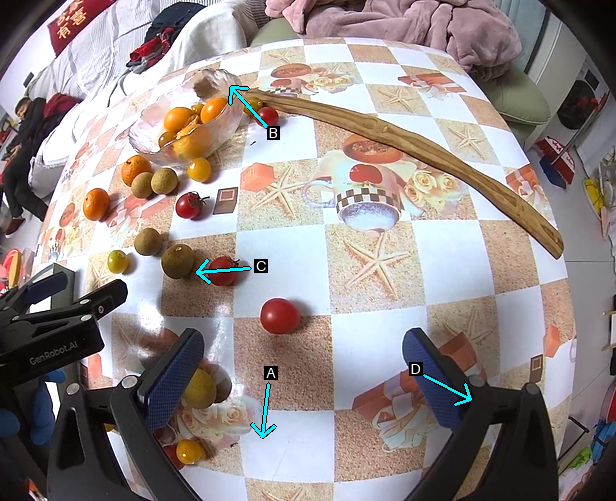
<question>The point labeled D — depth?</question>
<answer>5.4 cm.</answer>
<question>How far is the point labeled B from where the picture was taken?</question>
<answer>19.1 cm.</answer>
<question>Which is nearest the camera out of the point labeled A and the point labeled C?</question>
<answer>The point labeled A.</answer>
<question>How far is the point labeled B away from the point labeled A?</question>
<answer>31.4 cm.</answer>
